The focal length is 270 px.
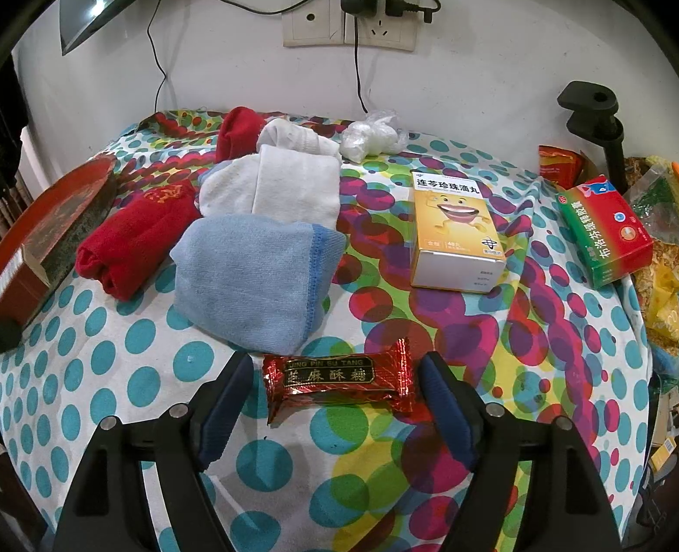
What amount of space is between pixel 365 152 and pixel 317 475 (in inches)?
9.98

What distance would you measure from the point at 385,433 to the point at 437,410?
26 mm

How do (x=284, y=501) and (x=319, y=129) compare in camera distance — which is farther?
(x=319, y=129)

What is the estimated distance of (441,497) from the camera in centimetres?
7.8

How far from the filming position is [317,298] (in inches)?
4.69

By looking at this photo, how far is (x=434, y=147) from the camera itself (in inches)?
11.01

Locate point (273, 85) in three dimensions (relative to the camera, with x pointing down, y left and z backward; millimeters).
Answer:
(-279, 95, -309)

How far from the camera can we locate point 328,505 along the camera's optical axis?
76 millimetres

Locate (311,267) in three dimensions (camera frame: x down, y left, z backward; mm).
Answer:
(-4, 12, -117)

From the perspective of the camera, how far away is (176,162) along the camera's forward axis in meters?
0.268

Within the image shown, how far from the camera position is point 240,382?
0.306ft

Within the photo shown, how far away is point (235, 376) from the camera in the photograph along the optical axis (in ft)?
0.295

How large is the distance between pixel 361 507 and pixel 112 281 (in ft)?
0.559

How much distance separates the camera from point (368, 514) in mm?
69

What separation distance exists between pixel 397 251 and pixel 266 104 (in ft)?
1.090

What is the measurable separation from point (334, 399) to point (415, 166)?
23.1 cm

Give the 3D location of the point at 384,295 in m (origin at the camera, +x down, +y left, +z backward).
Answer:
(0.011, -0.025, -0.147)

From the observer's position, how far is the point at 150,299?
142 mm

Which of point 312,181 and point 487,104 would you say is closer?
point 312,181

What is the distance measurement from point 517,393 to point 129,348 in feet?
0.718

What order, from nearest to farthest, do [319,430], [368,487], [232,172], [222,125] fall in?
1. [368,487]
2. [319,430]
3. [232,172]
4. [222,125]

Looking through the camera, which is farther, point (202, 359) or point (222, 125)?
point (222, 125)

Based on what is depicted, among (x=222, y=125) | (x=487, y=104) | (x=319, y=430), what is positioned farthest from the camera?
(x=487, y=104)
